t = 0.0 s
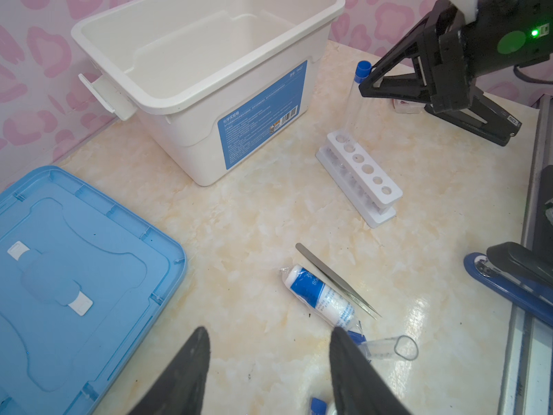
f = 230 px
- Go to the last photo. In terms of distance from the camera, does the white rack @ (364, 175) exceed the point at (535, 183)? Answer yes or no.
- No.
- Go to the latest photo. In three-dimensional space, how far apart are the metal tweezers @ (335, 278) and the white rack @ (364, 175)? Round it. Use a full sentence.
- The white rack @ (364, 175) lies at a distance from the metal tweezers @ (335, 278) of about 14 cm.
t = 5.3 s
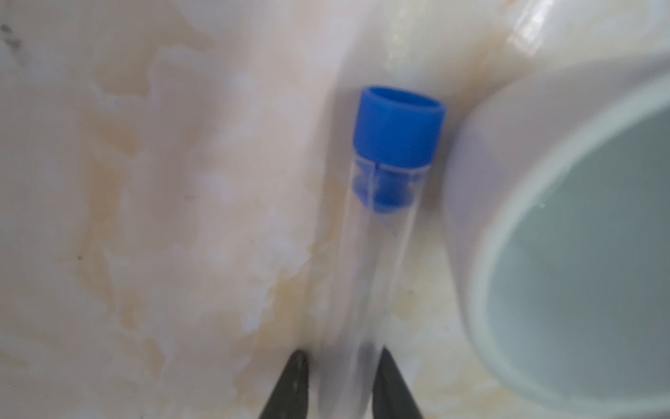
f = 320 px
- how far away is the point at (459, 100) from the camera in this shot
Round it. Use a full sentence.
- The point at (459, 100) is at a depth of 6 cm.
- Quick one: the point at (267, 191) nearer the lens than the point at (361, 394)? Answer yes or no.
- Yes.
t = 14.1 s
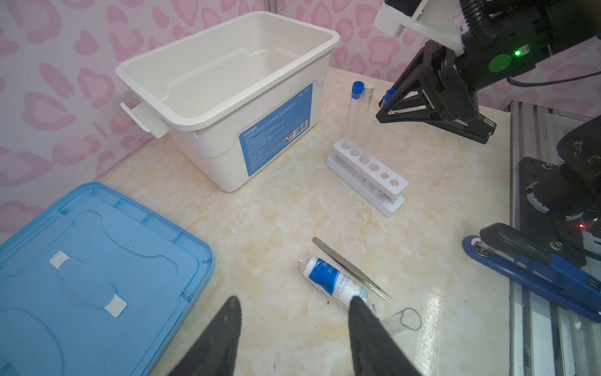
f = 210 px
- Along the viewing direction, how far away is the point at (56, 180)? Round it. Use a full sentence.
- Along the camera's viewing axis, the point at (56, 180) is 41 cm out.
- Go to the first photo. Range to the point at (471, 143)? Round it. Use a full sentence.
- The point at (471, 143) sits 45 cm from the camera.
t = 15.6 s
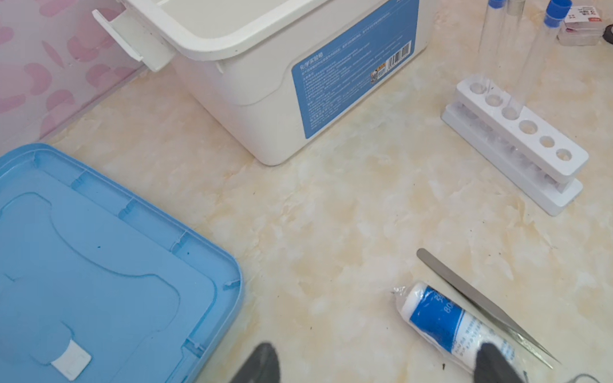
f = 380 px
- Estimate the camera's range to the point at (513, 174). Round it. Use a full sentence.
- The distance between the camera and the point at (513, 174) comes out to 36 cm.
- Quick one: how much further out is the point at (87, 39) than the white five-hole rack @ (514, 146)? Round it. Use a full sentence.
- The offset in depth of the point at (87, 39) relative to the white five-hole rack @ (514, 146) is 18 cm.
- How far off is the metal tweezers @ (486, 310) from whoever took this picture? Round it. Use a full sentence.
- Judging by eye, the metal tweezers @ (486, 310) are 31 cm from the camera.
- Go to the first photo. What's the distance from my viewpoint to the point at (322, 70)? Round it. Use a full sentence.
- Along the camera's viewing axis, the point at (322, 70) is 55 cm out.
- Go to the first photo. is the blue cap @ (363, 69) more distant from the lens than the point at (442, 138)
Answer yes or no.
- No.
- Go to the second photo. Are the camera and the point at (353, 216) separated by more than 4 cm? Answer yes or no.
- Yes.
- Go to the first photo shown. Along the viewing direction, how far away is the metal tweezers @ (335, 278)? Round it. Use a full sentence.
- Looking through the camera, the metal tweezers @ (335, 278) are about 31 cm away.
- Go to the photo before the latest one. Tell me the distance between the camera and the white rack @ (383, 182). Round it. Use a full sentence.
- Relative to the camera, the white rack @ (383, 182) sits at a depth of 34 cm.
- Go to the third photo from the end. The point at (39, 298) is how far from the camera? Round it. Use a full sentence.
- The picture puts the point at (39, 298) at a depth of 9 cm.
